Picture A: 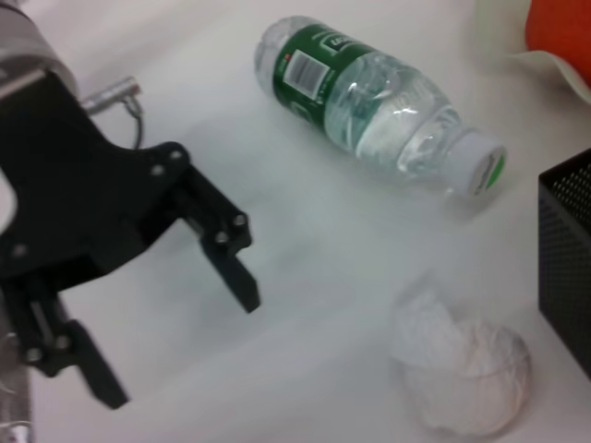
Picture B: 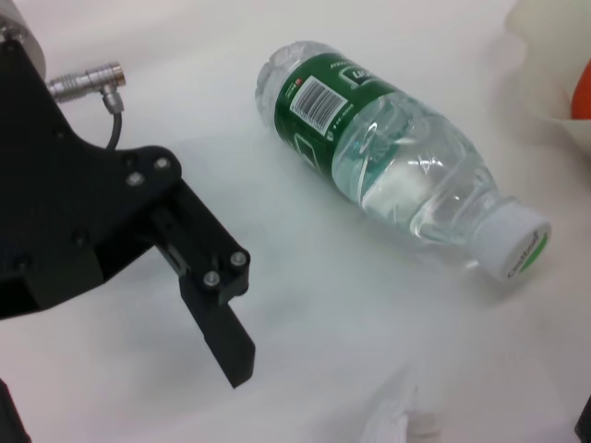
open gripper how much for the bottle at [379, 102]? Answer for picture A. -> ~58 mm.
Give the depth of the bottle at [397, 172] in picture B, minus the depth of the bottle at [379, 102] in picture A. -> -51 mm.
